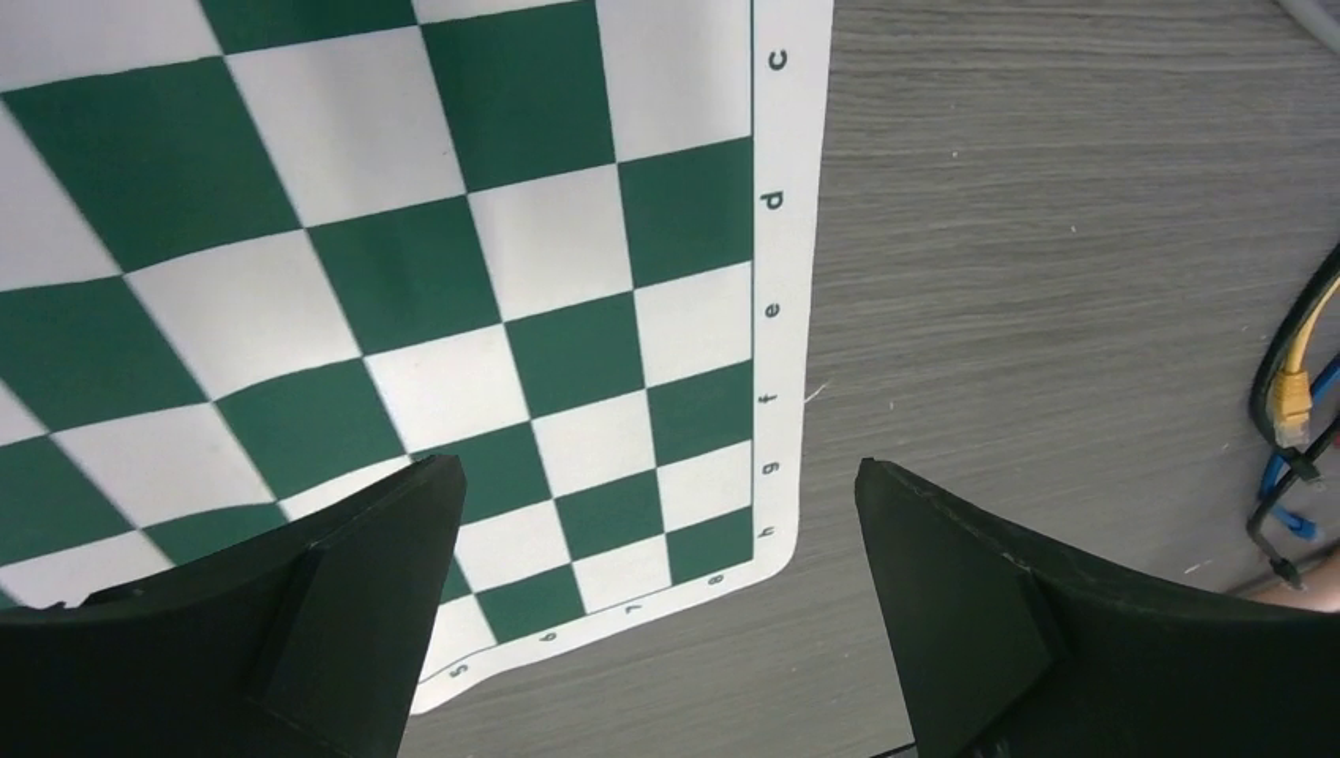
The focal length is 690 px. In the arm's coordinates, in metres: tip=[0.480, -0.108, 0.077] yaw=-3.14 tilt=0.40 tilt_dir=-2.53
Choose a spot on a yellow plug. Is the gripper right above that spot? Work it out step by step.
Yellow plug: pixel (1291, 394)
Going straight down, the gripper lands at: (587, 324)
Error right in the image ~ 0.352 m
Error up in the image ~ -0.104 m
Image right, in the arm's axes = (cos(yaw), sin(yaw)) = (cos(-3.14), sin(-3.14)) = (-1.000, -0.002)
Image up, in the arm's axes = (-sin(yaw), cos(yaw)) = (0.002, -1.000)
Move = error right * image right + error up * image up = 0.352 * (-1.000, -0.002) + (-0.104) * (0.002, -1.000) = (-0.352, 0.103) m
New position = tip + move = (0.480, -0.108) + (-0.352, 0.103) = (0.128, -0.005) m
Length of the move = sqrt((-0.352)**2 + 0.103**2) = 0.367 m
Lined up (within 0.02 m)? 0.367 >= 0.02, so no
